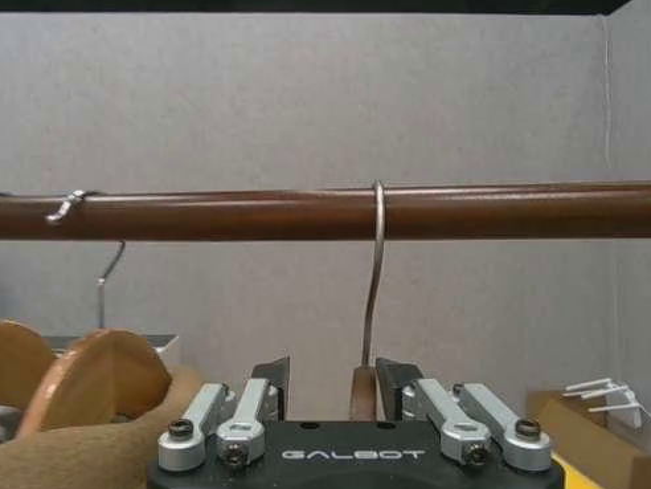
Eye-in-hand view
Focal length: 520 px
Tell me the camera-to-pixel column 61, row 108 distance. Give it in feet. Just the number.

5.9

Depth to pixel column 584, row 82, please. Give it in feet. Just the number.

6.1

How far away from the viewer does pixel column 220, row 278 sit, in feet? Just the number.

6.1

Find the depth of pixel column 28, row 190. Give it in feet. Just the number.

5.9

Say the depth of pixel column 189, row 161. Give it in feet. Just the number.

6.1

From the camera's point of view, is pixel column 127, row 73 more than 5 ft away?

yes

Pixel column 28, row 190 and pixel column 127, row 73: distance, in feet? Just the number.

1.8

